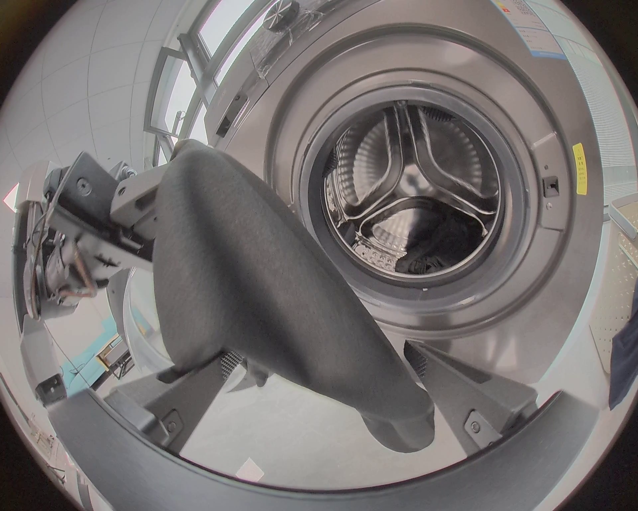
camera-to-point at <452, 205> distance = 0.38 m
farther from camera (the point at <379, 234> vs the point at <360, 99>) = The point at <379, 234>
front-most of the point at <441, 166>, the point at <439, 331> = The point at <439, 331>
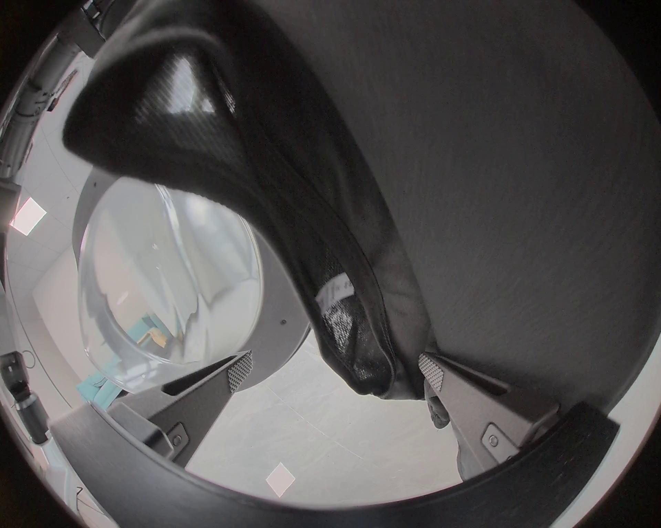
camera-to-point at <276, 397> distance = 0.46 m
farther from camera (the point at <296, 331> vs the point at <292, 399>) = The point at <292, 399>
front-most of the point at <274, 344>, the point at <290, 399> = The point at <274, 344>
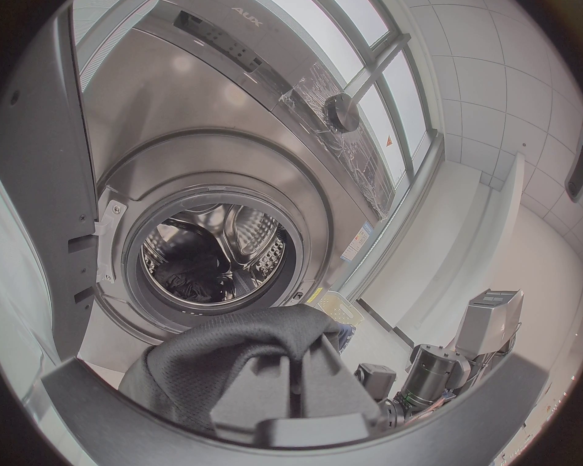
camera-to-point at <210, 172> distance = 0.17 m
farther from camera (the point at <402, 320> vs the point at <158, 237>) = The point at <402, 320>
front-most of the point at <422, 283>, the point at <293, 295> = The point at <293, 295>
